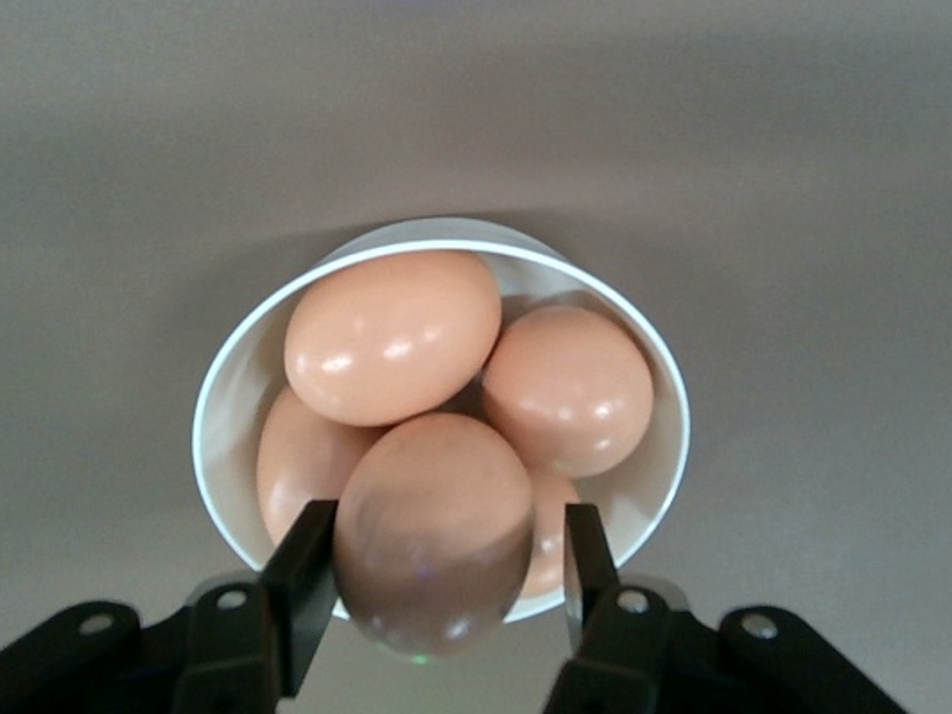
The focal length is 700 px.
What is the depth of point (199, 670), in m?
0.09
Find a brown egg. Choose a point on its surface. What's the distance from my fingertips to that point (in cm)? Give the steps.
Where the fingertips would meet: at (456, 539), depth ≈ 16.4 cm
Brown egg: at (567, 386), depth ≈ 15.8 cm
Ahead = object depth - fingertip depth = 15.8 - 16.4 = -0.6 cm
Right of the fingertips ≈ 2.6 cm
Down from the fingertips ≈ -3.7 cm
Distance = √(ahead² + right² + down²) = √((-0.6)² + 2.6² + (-3.7)²) = 4.6 cm
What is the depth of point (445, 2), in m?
0.16
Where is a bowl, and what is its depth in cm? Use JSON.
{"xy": [631, 494], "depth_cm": 18.1}
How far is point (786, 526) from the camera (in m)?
0.24
